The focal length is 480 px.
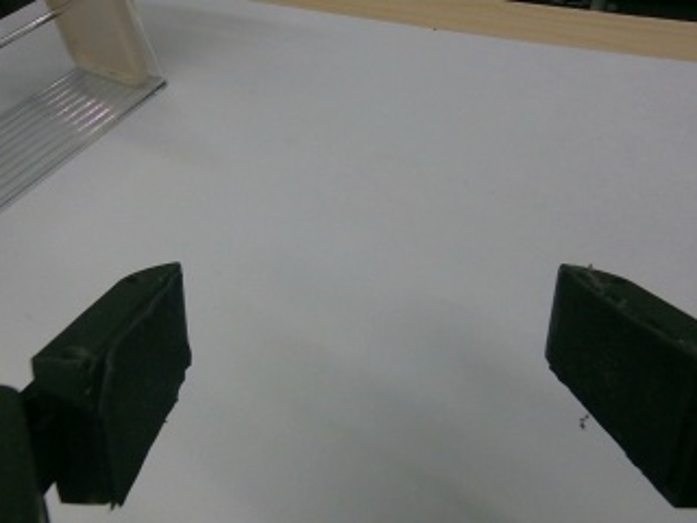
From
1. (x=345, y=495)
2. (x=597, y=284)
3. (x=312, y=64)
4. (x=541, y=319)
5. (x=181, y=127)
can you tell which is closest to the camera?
(x=597, y=284)

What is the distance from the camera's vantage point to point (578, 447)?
0.512ft

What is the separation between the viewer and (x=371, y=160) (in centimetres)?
25.4

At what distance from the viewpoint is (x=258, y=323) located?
0.649 feet

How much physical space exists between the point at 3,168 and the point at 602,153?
1.130 feet

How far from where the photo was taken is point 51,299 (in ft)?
0.712

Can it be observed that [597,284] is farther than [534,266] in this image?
No

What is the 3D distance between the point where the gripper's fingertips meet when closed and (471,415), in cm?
8.1

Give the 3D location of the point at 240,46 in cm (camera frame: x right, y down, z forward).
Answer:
(-8.1, -16.0, 34.9)

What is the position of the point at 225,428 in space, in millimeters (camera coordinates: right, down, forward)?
(-45, 61, 171)

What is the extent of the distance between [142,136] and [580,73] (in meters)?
0.267

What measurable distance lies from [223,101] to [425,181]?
0.501 feet

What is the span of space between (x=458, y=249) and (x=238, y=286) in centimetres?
9.9

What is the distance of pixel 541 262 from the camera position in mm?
202

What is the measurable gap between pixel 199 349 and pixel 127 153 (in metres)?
0.154

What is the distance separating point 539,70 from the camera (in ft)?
0.941

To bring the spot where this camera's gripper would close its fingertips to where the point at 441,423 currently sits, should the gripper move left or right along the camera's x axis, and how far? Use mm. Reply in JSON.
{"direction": "right", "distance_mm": 28}

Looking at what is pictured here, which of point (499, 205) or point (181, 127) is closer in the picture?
point (499, 205)

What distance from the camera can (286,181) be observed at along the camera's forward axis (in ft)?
0.822

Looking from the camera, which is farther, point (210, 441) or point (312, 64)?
point (312, 64)

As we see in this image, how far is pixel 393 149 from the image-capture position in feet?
0.845

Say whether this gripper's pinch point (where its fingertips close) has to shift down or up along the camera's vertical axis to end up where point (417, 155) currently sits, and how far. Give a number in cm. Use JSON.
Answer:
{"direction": "up", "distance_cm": 6.2}

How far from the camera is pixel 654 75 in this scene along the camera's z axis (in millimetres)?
271

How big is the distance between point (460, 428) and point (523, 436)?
0.80 inches

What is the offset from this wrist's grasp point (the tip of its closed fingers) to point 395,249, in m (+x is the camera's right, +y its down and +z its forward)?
(0.017, -0.012, 0.102)

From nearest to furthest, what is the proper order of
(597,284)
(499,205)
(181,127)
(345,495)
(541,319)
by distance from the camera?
(597,284) < (345,495) < (541,319) < (499,205) < (181,127)

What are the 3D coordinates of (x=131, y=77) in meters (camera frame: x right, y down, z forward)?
(-0.152, -0.129, 0.324)
